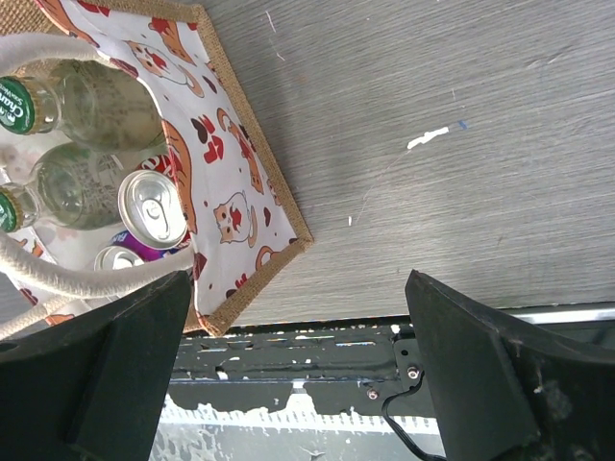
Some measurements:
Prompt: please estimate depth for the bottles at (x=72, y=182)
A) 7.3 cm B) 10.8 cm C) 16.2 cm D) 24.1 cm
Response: D

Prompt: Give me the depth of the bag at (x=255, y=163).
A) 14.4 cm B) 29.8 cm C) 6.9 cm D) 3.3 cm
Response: B

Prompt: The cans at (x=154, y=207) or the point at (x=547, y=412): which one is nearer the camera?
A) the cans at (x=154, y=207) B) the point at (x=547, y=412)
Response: B

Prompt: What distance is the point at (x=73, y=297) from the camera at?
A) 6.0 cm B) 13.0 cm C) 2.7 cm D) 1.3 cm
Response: B

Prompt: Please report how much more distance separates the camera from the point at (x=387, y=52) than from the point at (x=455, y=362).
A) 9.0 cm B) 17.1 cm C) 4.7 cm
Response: B

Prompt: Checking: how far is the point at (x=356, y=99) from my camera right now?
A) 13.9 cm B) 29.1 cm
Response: B

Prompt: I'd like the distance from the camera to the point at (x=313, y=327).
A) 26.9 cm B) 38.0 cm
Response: B

